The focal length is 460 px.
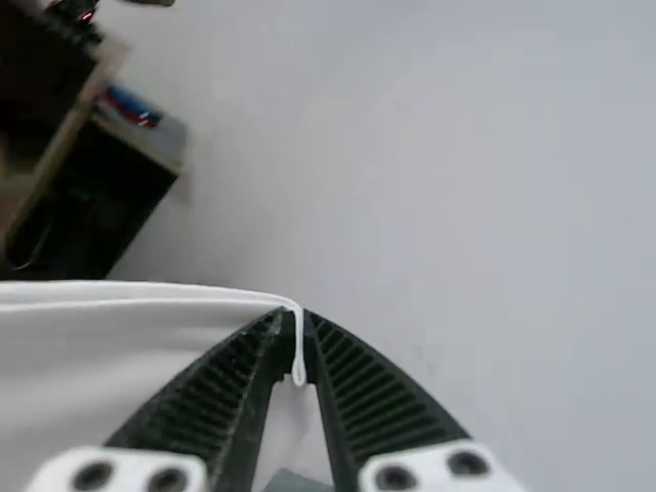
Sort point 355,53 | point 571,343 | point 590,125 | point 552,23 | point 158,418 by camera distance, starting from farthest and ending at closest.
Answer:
point 355,53 → point 552,23 → point 590,125 → point 571,343 → point 158,418

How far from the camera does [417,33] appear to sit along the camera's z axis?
0.77m

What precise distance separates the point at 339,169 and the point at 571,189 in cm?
36.6

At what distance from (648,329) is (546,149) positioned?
0.736ft

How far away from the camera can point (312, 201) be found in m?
0.79

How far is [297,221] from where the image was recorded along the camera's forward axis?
790mm

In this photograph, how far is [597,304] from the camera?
42.9 centimetres

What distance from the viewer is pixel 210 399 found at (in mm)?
93

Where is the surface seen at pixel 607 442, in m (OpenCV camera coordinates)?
(0.237, 0.169, 0.386)

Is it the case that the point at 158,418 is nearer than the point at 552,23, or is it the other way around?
the point at 158,418

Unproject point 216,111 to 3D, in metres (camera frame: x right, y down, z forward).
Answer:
(-0.253, -0.308, 1.124)

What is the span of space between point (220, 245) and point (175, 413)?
86.8cm

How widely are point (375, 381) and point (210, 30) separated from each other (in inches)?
48.62

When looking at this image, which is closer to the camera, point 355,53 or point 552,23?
point 552,23

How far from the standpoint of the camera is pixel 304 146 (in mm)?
866

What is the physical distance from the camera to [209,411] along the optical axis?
0.295 ft

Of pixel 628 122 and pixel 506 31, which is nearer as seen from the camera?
pixel 628 122

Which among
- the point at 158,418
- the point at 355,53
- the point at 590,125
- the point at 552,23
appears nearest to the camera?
the point at 158,418

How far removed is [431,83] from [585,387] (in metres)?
0.47

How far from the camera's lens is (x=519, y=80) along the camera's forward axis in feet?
1.95

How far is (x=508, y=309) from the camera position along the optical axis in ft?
1.59

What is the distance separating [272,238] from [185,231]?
326 millimetres

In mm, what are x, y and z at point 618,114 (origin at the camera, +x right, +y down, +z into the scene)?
(310, -131, 488)
